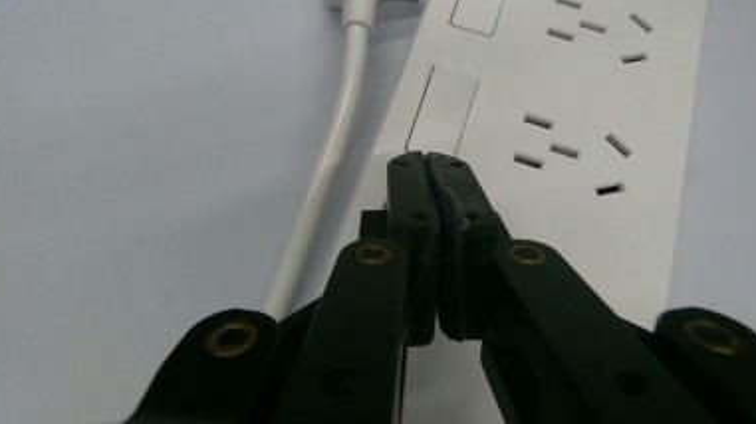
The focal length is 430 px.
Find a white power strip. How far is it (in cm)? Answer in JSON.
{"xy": [548, 86], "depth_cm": 12.5}
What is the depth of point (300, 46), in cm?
15.5
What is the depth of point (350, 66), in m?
0.130
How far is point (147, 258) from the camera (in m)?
0.130
